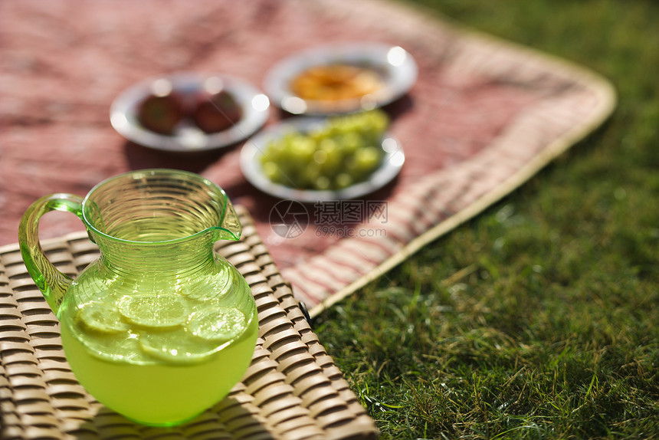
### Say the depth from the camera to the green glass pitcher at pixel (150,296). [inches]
About 32.6 in

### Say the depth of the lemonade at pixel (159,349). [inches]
About 31.5 in

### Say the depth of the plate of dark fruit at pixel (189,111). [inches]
About 58.4 in

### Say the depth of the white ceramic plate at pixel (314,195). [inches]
About 50.7 in

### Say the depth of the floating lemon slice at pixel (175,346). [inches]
About 31.6 in

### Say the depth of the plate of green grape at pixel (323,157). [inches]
About 51.9 in

